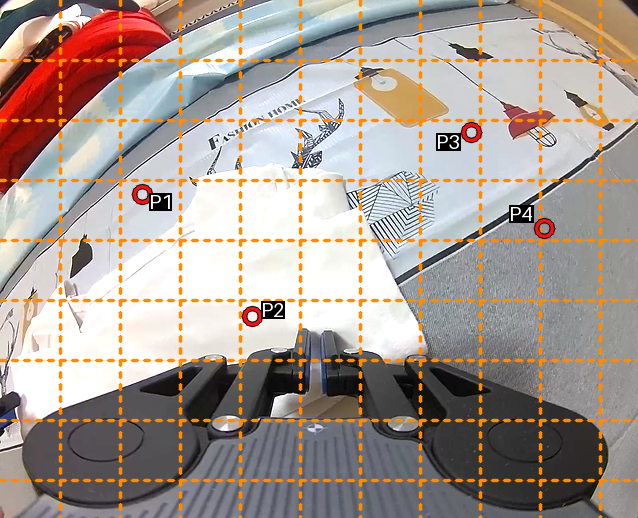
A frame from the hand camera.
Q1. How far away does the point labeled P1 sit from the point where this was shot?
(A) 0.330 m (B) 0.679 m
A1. A

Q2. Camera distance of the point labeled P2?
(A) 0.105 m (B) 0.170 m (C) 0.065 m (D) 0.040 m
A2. B

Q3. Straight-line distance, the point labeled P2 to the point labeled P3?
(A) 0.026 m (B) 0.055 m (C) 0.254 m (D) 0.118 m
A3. C

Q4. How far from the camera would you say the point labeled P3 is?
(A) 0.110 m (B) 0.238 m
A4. B

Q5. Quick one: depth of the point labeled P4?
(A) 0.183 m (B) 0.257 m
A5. A

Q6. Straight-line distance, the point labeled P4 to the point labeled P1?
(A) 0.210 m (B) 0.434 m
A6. B

